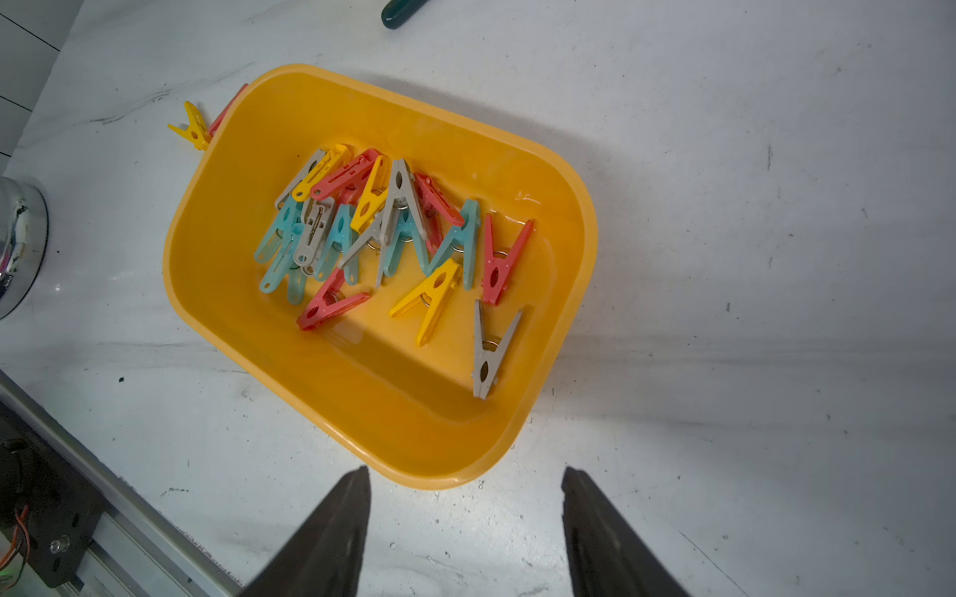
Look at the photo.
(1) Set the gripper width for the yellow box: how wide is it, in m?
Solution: 0.166 m.
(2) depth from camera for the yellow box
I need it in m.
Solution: 0.224 m.
